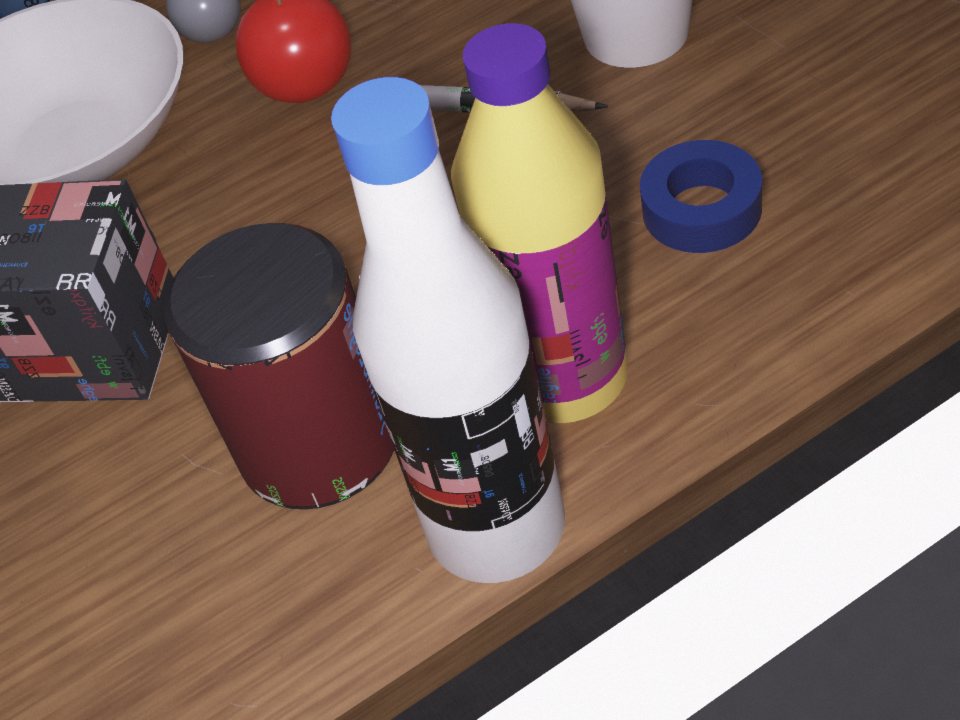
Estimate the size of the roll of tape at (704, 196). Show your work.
Actual size ≈ 5.6 cm
Opposite edges: (641, 196), (761, 196)
Apparent size = 761 - 641 = 120 px
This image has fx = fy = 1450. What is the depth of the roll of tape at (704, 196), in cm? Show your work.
Distance from the camera = focal length · actual size / apparent size = 1450 · 5.6 / 120 = 67.7 cm
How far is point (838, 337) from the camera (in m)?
0.647
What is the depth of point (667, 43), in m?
0.774
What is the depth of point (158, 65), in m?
0.815
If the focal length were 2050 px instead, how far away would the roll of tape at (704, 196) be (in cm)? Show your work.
Distance from the camera = focal length · actual size / apparent size = 2050 · 5.6 / 120 = 95.7 cm
